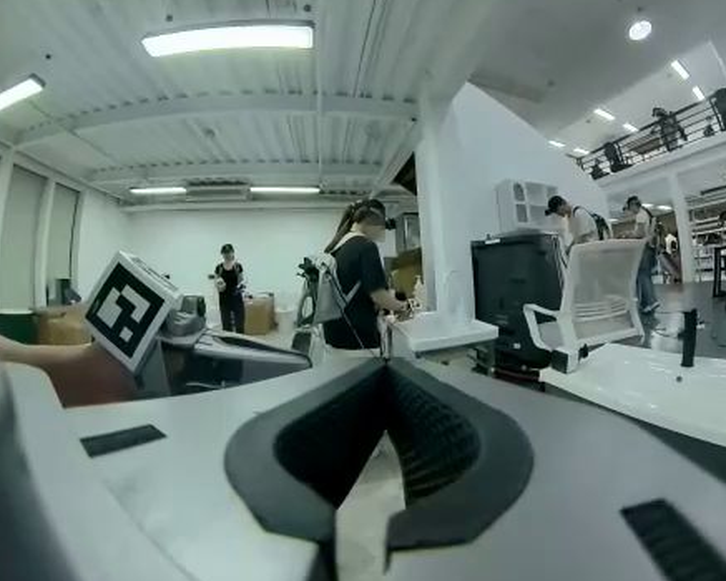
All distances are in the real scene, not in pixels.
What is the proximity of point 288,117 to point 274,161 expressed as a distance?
1.361 metres

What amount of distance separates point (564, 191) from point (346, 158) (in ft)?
11.528

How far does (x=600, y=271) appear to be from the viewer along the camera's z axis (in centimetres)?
88.7

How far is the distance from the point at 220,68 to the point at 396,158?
2391 mm

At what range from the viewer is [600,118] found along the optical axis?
362.1 centimetres

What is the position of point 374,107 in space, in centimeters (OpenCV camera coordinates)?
(9.0, -187.5, 215.7)

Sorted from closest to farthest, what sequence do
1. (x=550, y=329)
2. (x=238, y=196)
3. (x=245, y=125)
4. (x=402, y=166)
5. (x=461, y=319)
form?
(x=550, y=329)
(x=461, y=319)
(x=245, y=125)
(x=402, y=166)
(x=238, y=196)

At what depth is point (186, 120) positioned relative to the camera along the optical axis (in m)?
2.316

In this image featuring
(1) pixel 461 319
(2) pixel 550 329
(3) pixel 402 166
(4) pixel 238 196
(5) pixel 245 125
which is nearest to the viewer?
(2) pixel 550 329

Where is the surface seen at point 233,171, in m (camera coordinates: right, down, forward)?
(-2.200, -1.872, 3.666)

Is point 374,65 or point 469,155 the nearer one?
point 374,65

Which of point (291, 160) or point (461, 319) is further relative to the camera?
point (291, 160)

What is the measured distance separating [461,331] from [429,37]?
2.175m

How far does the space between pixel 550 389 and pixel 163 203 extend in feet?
19.662

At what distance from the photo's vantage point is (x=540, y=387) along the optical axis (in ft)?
4.655

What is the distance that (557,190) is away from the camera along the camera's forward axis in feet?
9.172

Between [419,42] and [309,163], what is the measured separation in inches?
109.00

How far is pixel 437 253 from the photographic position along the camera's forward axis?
2.019 metres

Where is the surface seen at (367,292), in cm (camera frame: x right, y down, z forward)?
(2.7, 1.5, 140.3)

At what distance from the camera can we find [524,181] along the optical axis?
8.874 ft

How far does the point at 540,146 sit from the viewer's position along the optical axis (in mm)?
2932

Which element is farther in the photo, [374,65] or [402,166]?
[402,166]

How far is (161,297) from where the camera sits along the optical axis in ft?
0.534
